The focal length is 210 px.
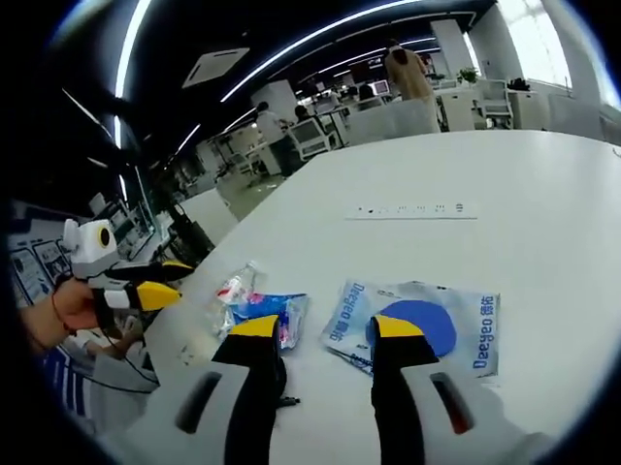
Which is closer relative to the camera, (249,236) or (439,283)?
(439,283)

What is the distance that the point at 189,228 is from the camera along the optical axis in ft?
2.17

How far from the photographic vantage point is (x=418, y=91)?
1781 mm

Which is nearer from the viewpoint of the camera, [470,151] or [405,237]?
[405,237]

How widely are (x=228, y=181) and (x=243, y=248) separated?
194.89 inches

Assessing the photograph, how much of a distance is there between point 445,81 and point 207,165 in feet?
19.99

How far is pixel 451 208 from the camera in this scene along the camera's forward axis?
0.35 metres

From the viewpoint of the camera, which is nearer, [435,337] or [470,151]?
[435,337]

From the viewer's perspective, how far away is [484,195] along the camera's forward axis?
33.2cm

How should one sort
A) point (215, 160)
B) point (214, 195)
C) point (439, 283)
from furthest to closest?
point (215, 160) > point (214, 195) > point (439, 283)

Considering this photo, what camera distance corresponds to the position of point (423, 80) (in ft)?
5.64

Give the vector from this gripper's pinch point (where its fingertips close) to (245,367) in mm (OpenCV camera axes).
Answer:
(-37, -7, -74)

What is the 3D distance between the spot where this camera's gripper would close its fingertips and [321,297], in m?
0.20

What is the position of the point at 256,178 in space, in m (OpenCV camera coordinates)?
(-1.553, -1.116, 4.685)

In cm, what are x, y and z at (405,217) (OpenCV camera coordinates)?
(17.0, -1.5, 39.3)

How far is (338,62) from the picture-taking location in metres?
3.88

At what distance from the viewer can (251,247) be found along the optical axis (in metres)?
0.55

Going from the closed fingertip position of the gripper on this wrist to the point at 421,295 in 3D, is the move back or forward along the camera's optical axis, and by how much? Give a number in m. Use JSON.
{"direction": "forward", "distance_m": 0.102}

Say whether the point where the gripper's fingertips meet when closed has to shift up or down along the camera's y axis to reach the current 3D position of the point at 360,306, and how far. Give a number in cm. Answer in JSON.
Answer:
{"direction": "down", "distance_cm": 5.3}

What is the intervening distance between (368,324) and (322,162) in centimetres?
84.5

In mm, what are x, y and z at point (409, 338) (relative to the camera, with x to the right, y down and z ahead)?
(42, 54, 81)

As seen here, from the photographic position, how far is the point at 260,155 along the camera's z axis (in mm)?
4293

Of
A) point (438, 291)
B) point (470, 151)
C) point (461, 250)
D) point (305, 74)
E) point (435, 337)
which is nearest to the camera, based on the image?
point (435, 337)

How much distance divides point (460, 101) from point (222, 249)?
10.161 feet

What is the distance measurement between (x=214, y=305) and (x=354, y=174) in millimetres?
567

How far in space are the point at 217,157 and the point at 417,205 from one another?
226.63 inches

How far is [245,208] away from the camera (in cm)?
342.1
